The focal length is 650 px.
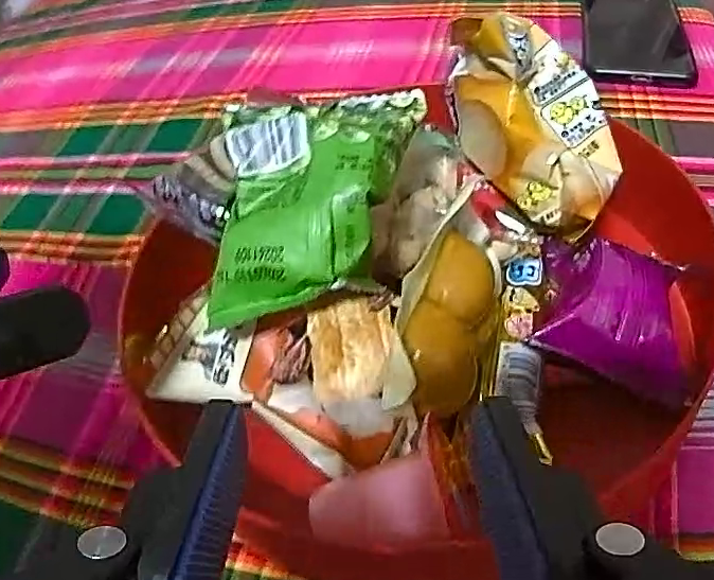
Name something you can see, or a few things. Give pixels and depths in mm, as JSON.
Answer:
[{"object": "red bowl", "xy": [706, 266], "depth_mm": 211}]

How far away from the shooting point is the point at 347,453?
0.20 m

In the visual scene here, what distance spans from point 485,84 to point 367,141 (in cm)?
5.3

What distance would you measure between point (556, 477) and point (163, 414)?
144 millimetres

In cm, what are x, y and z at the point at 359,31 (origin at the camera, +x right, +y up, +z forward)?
(0.2, 19.8, 47.3)

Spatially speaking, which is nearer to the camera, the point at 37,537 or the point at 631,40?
the point at 37,537

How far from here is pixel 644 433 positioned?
7.85 inches

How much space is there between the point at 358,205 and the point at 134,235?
0.656ft

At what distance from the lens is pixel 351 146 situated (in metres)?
0.19

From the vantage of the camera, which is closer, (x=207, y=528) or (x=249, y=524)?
(x=207, y=528)

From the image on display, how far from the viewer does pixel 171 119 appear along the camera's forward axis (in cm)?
42.4

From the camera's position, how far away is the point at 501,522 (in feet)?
0.31

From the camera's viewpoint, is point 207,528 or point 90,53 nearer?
point 207,528

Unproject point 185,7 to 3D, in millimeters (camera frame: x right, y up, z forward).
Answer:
(-169, 275, 582)

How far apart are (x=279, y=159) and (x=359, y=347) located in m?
0.06

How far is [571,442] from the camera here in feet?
0.67

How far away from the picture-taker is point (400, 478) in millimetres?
174

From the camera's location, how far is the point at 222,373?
0.676 feet
